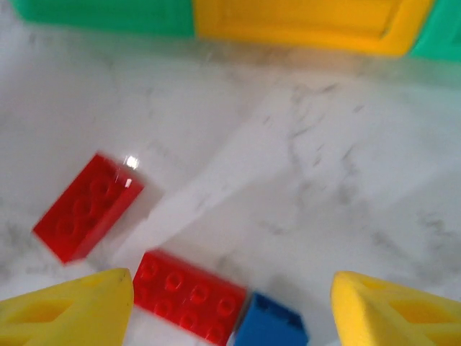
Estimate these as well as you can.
(1) To move the view from the blue brick at (270, 328) over to the flat red brick at (189, 295), should the frame pan right or left?
Solution: left
(2) In a mirror-image copy of this photo, is the flat red brick at (189, 295) to the right or left of the blue brick at (270, 328)?
Solution: right
